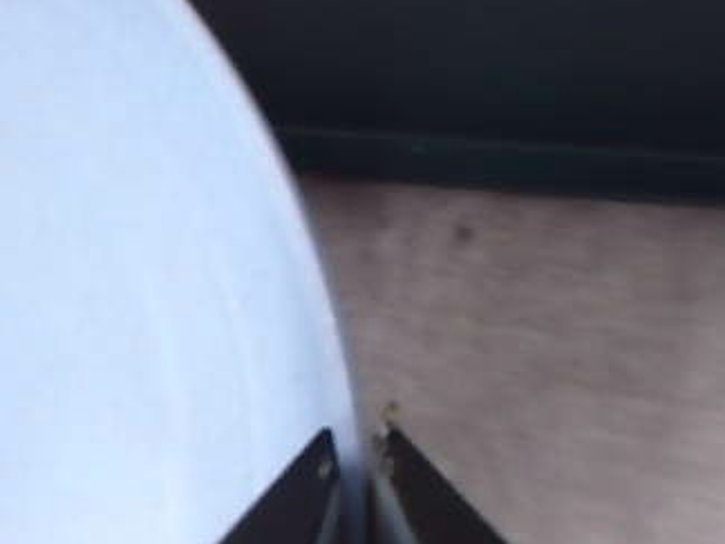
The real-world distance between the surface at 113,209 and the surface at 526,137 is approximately 5 in.
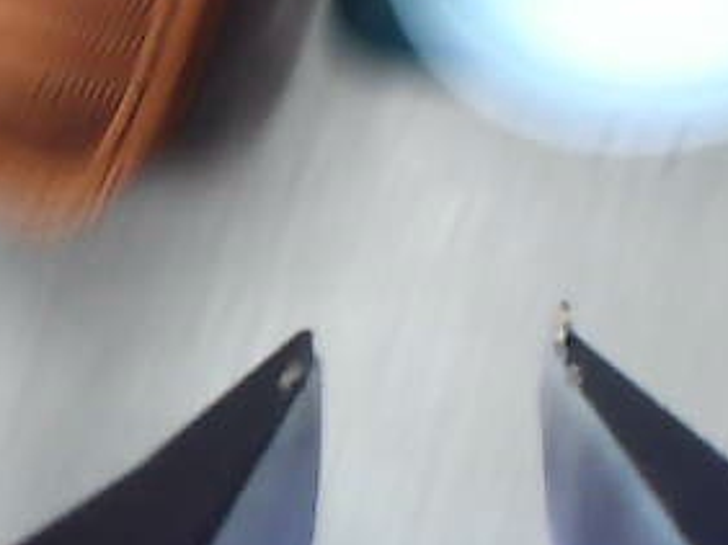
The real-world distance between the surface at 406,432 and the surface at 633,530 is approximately 12 in.
